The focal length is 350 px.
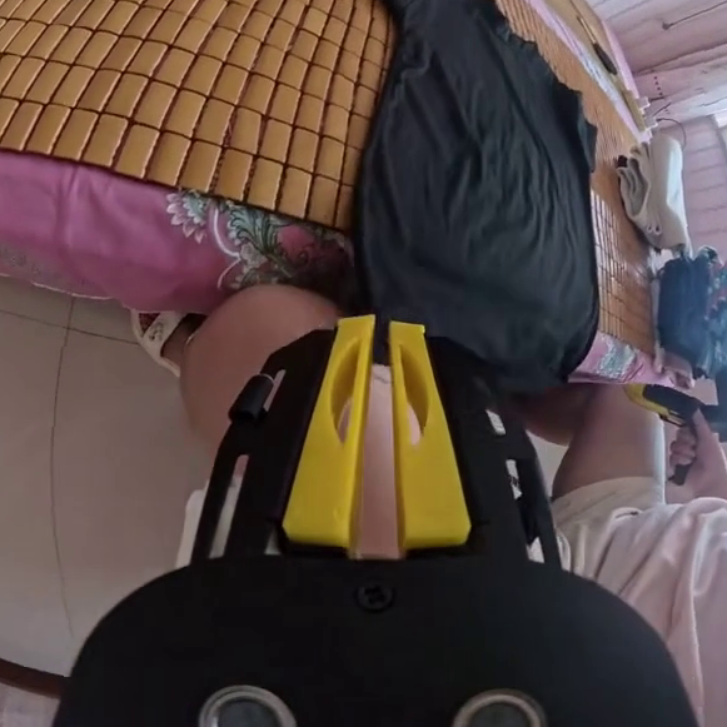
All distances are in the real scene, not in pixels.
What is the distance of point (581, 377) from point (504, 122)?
1.662 feet

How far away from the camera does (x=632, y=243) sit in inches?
28.44

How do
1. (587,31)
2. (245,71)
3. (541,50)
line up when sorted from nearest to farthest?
(245,71) < (541,50) < (587,31)

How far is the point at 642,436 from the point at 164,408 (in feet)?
3.081

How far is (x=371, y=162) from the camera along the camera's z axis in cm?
29.1

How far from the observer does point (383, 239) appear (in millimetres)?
308

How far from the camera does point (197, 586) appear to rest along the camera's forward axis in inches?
2.03

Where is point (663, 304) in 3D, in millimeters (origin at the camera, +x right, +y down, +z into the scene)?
(850, -141, 759)

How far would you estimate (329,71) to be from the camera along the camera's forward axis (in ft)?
0.898

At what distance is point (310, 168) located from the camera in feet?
0.878

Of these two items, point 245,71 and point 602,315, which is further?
point 602,315

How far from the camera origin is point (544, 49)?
56.4cm

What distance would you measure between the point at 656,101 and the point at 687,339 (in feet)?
6.764

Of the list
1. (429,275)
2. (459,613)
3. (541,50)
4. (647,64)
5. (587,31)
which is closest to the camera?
(459,613)

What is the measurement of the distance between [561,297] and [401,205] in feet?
1.055

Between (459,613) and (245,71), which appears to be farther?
(245,71)

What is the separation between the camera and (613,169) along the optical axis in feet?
2.332

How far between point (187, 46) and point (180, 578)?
360mm

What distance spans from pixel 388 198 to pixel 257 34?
21.3 cm

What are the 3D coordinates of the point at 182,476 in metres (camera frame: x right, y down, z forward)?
(-0.407, 0.259, 0.722)

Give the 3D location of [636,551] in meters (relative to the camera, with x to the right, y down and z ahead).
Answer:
(0.287, 0.217, 0.282)

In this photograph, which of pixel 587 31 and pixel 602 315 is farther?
pixel 587 31

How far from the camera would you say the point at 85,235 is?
0.693ft
